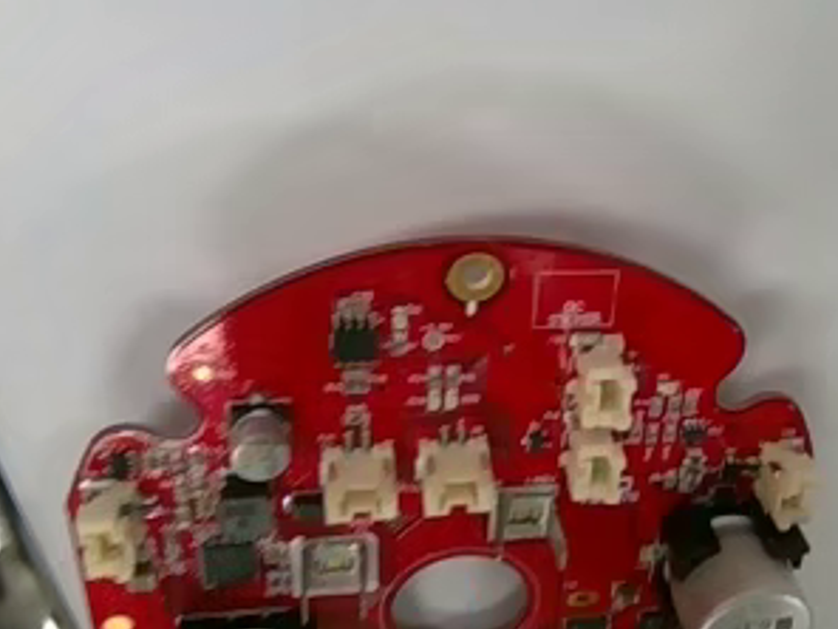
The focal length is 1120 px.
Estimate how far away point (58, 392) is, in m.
0.132
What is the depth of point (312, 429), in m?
0.126
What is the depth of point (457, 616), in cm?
15.1
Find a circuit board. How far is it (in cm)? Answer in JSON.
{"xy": [550, 440], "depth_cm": 13.4}
